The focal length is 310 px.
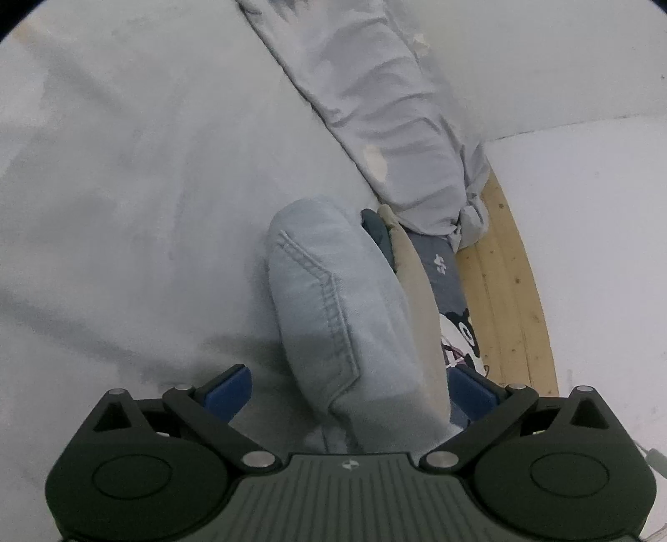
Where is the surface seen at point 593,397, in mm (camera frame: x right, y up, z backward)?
(78, -33, -71)

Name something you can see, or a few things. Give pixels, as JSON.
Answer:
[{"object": "light blue cloth", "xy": [337, 316]}]

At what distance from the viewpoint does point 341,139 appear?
0.531m

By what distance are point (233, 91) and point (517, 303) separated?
104.6 centimetres

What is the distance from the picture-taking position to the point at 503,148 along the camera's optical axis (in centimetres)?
124.7

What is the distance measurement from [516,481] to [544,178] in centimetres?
145.1

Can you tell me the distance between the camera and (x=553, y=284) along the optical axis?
95.7 centimetres

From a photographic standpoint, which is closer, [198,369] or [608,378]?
[198,369]

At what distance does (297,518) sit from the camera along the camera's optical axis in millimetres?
44

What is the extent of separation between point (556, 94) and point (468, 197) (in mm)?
825

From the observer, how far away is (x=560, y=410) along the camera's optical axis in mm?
72

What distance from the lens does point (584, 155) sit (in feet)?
3.383

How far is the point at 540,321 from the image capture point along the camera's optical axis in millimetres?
919

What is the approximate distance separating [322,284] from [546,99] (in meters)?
1.569

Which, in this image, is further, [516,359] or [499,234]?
[499,234]

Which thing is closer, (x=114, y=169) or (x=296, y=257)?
(x=114, y=169)

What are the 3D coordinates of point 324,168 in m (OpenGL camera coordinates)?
(-0.036, 0.183, -0.424)

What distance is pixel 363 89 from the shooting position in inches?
23.18
